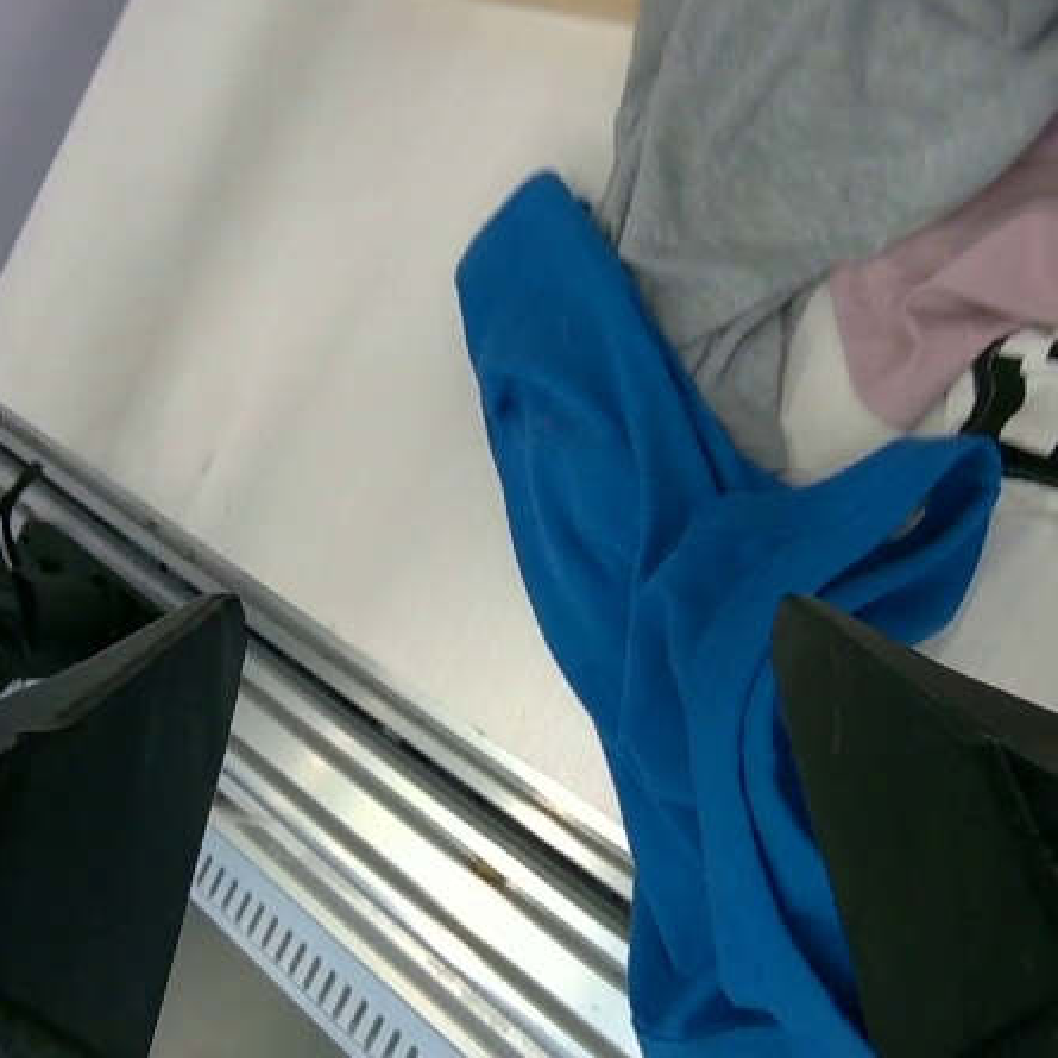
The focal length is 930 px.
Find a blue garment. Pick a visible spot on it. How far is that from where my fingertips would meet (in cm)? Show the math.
Where the fingertips would meet: at (504, 619), depth ~ 14.9 cm
Blue garment: at (626, 464), depth ~ 37.8 cm
Forward = object depth - fingertip depth = 37.8 - 14.9 = 22.9 cm
Right of the fingertips ~ 4.6 cm
Down from the fingertips ~ -3.3 cm
Total distance = sqrt(forward**2 + right**2 + down**2) = sqrt(22.9**2 + 4.6**2 + (-3.3)**2) = 23.6 cm
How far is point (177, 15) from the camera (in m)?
0.664
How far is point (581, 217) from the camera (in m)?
0.427
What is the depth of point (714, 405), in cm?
39.8
